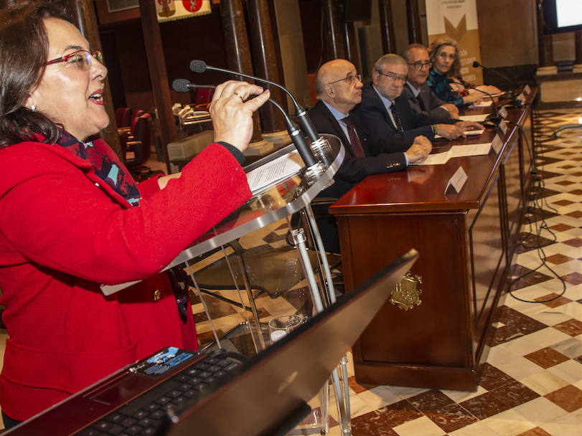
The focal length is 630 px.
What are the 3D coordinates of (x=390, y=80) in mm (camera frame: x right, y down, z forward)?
(681, -939, 4279)

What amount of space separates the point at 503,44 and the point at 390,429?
12.5 meters

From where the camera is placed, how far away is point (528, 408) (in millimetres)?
2700

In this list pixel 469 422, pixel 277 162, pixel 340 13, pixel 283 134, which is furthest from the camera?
pixel 340 13

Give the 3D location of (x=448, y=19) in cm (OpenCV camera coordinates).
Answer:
(241, -303, 954)

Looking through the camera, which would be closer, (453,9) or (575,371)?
(575,371)

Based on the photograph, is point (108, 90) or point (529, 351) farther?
point (108, 90)

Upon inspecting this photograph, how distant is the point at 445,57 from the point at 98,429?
20.9 ft

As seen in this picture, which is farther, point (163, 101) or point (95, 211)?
point (163, 101)

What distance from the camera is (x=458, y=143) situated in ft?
13.7

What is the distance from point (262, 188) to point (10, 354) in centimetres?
62

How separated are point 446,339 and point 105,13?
1338 centimetres

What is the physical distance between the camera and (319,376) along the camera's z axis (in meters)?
0.89

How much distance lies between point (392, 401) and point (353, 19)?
752 centimetres

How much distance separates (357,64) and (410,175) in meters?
7.48

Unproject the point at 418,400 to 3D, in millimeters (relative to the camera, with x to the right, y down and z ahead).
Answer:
(574, 824, 2865)

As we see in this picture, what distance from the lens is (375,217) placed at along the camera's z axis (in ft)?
9.10

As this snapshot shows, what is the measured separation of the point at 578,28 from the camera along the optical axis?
810 centimetres

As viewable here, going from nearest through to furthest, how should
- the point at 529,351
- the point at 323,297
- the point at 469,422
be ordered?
the point at 323,297 → the point at 469,422 → the point at 529,351

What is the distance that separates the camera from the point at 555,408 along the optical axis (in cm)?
268

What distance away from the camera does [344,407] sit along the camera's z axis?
1315 mm

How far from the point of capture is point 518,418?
2.64 meters

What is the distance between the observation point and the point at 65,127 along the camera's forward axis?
4.04 feet
